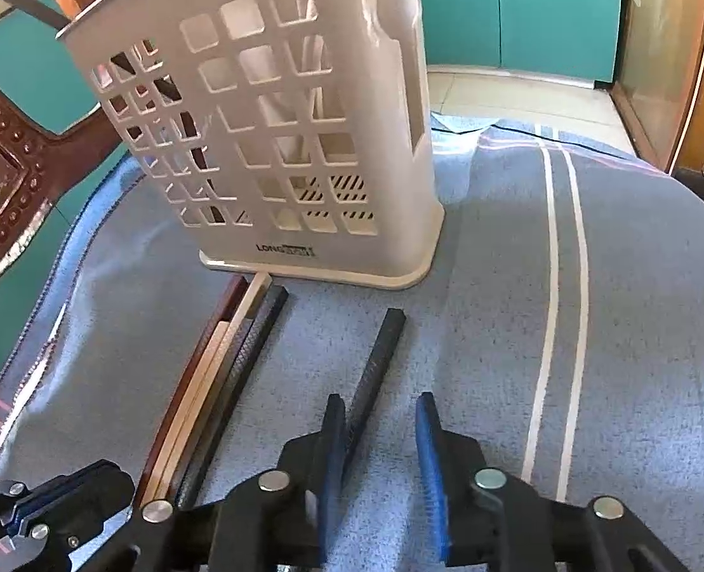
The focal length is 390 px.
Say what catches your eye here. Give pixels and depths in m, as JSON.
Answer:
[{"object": "lone black chopstick", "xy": [383, 340], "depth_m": 0.151}, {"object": "blue striped cloth", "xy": [642, 340], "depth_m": 0.118}, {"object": "white perforated utensil holder", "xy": [275, 150], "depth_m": 0.132}]

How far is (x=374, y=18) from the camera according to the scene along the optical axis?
0.286 ft

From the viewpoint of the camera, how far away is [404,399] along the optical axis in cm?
13.5

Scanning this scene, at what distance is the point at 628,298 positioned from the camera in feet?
0.430

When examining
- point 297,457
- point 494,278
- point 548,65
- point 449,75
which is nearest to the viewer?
point 297,457

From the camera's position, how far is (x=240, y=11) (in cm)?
8.8

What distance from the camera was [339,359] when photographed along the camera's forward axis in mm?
153

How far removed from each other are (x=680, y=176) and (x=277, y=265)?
1.062 metres

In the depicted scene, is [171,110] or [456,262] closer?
[171,110]

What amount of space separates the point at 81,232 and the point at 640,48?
128.9 cm

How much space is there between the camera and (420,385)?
137mm

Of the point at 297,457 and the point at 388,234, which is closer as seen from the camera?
the point at 297,457

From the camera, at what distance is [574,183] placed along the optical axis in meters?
0.176

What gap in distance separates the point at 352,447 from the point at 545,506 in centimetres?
7.7

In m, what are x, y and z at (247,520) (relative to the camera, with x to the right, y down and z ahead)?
(-0.021, 0.045, 0.064)

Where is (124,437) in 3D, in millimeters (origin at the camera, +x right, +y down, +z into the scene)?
(-108, 68, 150)

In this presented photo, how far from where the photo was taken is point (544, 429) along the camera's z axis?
114mm

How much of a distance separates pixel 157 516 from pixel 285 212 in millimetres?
125
